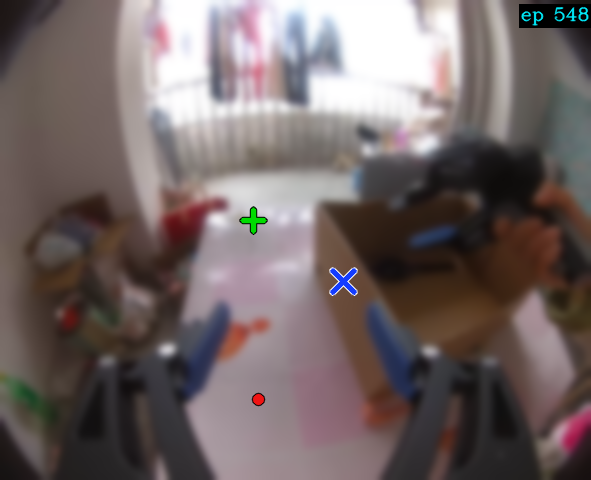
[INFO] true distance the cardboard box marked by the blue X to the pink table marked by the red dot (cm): 15.3
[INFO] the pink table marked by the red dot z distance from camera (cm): 19.5
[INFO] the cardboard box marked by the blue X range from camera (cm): 22.6
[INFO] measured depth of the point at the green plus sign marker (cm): 47.3
